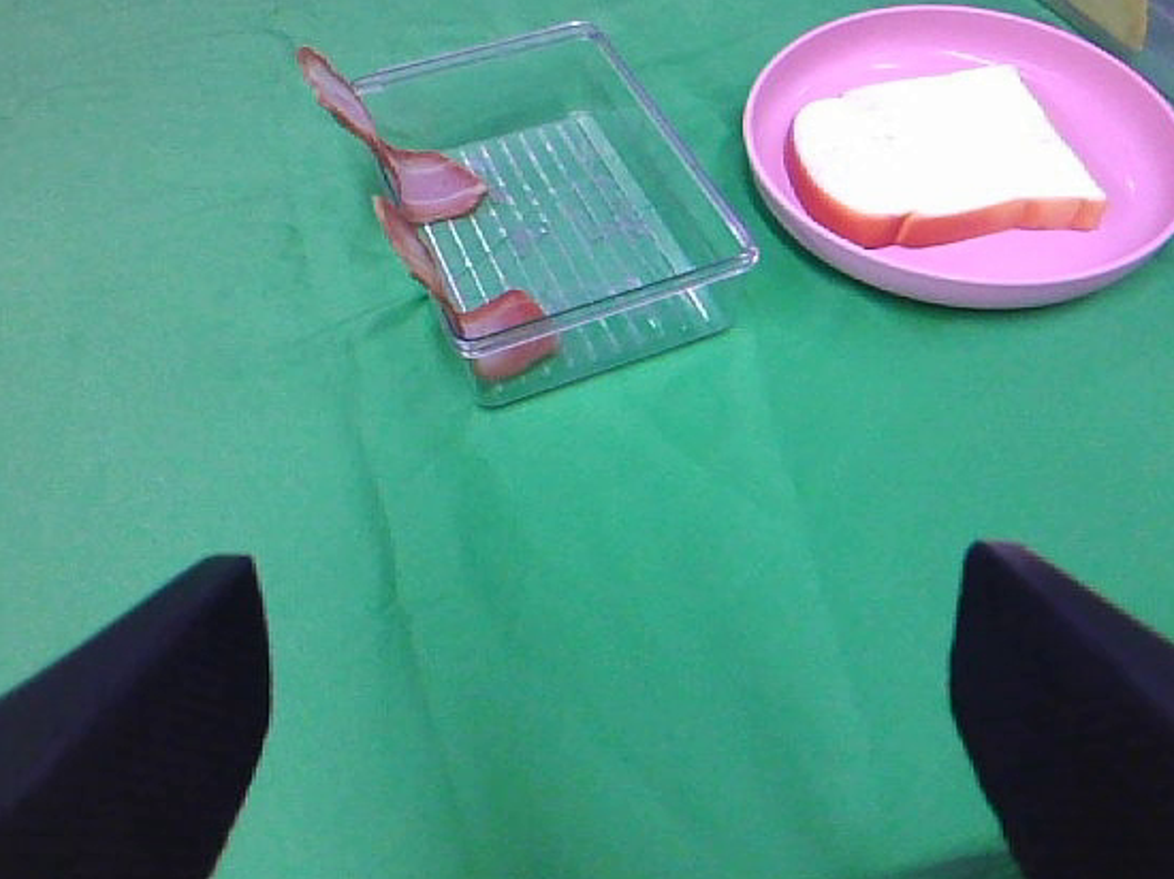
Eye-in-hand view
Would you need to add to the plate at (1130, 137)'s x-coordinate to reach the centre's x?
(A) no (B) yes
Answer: (A)
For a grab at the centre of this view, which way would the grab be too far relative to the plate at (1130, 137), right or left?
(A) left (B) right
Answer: (A)
